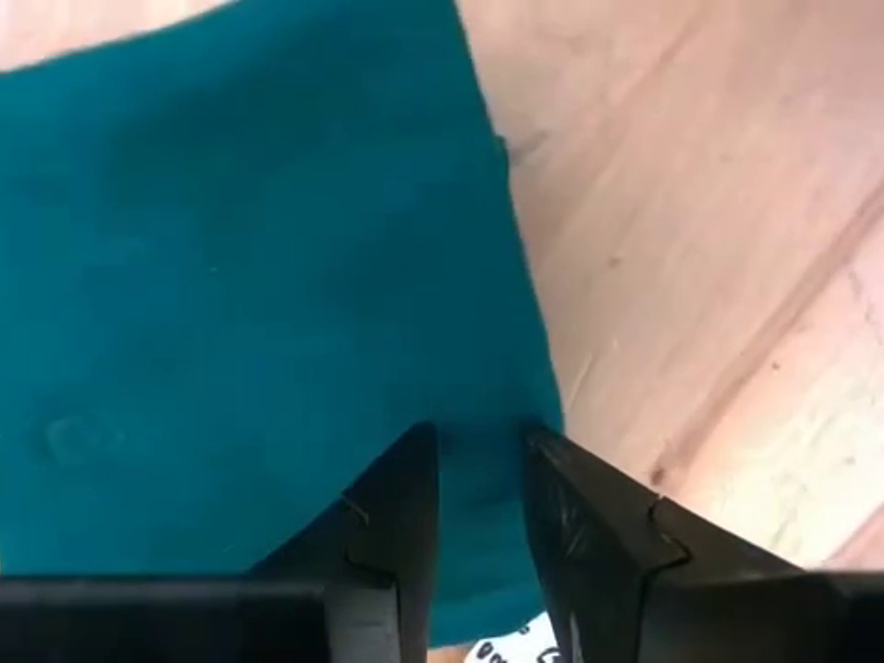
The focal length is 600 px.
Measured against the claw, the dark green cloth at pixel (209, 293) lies left.
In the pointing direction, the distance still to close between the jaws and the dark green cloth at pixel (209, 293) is 25 millimetres.
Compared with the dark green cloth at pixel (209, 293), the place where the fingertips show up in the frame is lower.
